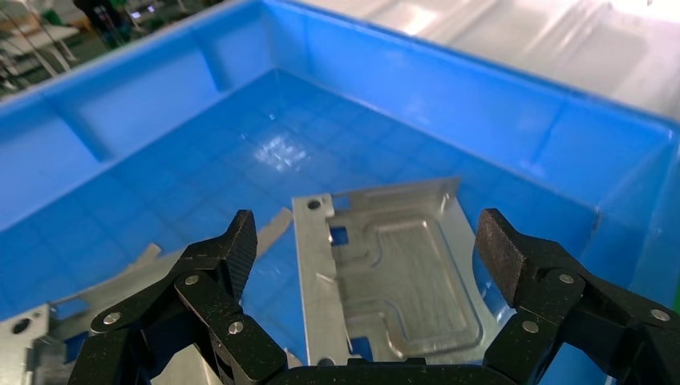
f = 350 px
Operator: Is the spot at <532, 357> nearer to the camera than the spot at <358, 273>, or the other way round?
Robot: The spot at <532, 357>
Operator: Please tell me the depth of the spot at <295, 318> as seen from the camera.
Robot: Around 0.209 metres
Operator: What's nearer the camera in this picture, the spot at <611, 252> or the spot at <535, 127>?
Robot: The spot at <611, 252>
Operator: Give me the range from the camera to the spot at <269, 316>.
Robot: Around 0.211 metres
